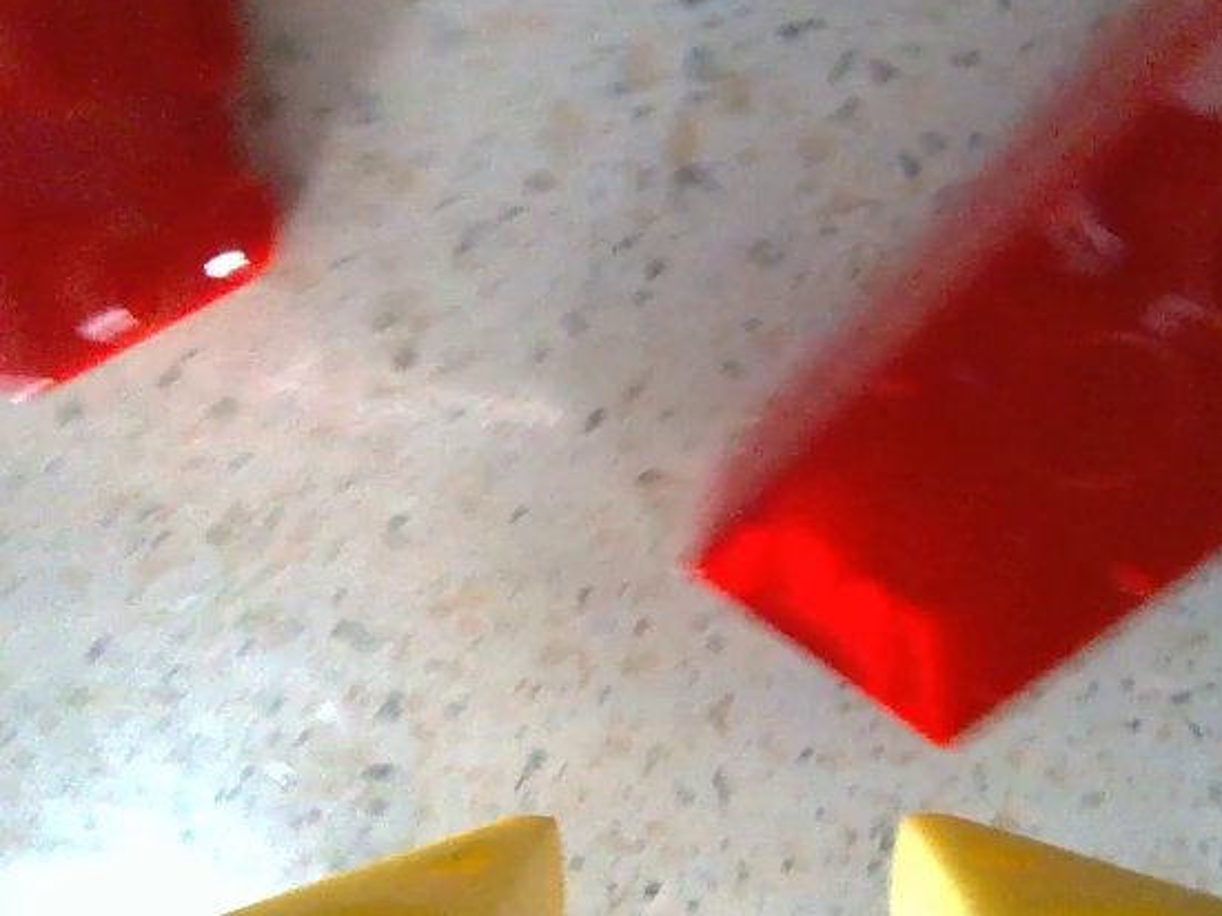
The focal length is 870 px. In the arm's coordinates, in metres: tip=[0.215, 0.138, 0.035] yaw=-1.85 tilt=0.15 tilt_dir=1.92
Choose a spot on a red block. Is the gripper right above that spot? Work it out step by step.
Red block: pixel (136, 214)
Going straight down, the gripper lands at: (748, 686)
Gap right in the picture ≈ -0.048 m
Gap up in the picture ≈ 0.065 m
Picture right, in the arm's axes = (cos(yaw), sin(yaw)) = (cos(-1.85), sin(-1.85)) = (-0.276, -0.961)
Picture up, in the arm's axes = (-sin(yaw), cos(yaw)) = (0.961, -0.276)
Move = gap right * picture right + gap up * picture up = -0.048 * (-0.276, -0.961) + 0.065 * (0.961, -0.276) = (0.076, 0.028) m
Goal = tip + move = (0.215, 0.138) + (0.076, 0.028) = (0.291, 0.166) m
Length of the move = sqrt(0.076^2 + 0.028^2) = 0.081 m
Lined up (within 0.02 m)? 0.081 >= 0.02, so no
